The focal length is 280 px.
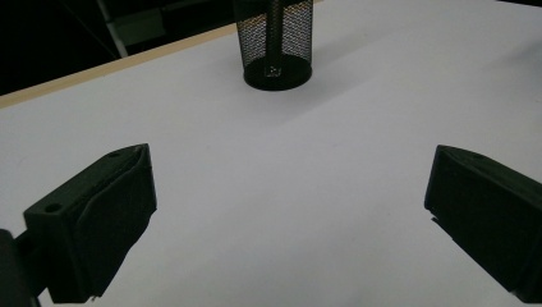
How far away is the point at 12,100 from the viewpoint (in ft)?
1.132

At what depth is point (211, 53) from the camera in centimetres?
40.0

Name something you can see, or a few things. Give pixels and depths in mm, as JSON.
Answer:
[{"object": "cup", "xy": [275, 42], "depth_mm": 275}]

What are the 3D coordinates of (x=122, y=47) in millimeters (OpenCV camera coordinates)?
(-806, -571, 1489)

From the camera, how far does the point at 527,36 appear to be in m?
0.367

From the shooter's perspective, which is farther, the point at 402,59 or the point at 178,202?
the point at 402,59

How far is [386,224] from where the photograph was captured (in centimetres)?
18.2

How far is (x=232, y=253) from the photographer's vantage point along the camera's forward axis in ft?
0.572

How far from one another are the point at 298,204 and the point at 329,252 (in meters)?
0.041

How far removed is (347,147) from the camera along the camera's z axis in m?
0.238

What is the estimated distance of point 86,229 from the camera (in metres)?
0.061

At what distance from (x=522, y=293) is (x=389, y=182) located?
0.147 metres

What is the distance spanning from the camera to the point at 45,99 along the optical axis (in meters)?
0.336

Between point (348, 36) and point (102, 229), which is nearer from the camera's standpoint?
point (102, 229)

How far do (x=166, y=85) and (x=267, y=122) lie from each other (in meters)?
0.152

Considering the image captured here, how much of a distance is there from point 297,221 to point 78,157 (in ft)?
0.682

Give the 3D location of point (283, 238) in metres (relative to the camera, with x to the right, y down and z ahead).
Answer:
(0.008, 0.055, 0.180)

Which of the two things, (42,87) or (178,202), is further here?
(42,87)
